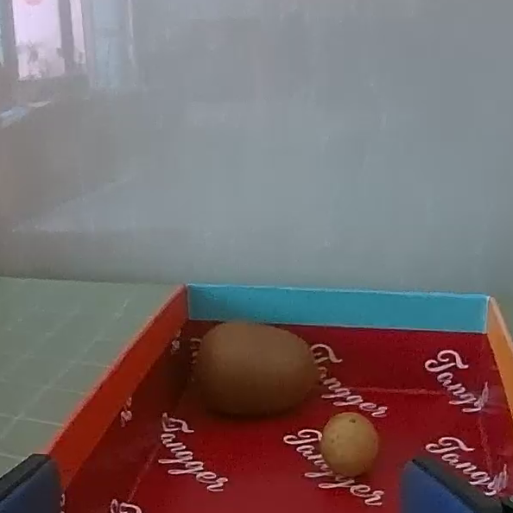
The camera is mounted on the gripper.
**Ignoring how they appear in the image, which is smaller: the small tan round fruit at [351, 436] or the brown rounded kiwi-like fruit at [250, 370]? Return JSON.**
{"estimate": "small tan round fruit"}

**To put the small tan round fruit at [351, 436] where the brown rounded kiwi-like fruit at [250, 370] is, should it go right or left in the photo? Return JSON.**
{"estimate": "left"}

